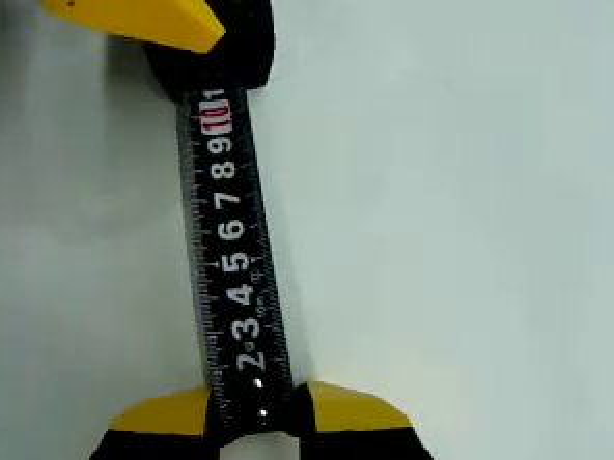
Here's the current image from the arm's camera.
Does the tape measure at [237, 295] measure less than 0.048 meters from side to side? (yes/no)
yes

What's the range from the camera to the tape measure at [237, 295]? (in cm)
12 centimeters

